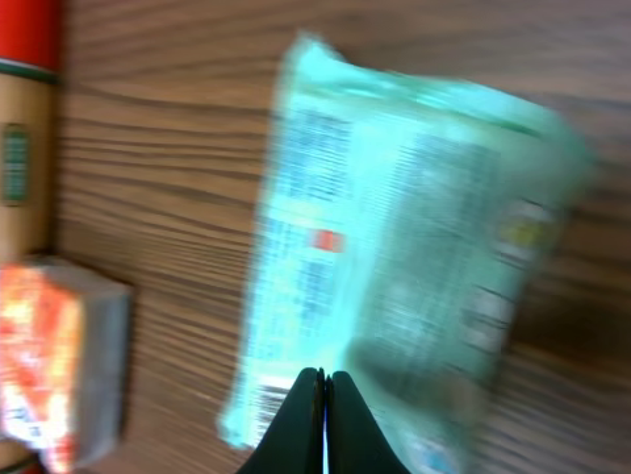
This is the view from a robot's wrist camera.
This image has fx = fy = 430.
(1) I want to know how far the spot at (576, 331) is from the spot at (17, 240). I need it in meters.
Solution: 0.208 m.
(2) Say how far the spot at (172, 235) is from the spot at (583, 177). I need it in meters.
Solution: 0.135 m.
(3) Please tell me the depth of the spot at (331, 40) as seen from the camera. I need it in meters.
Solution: 0.126 m.
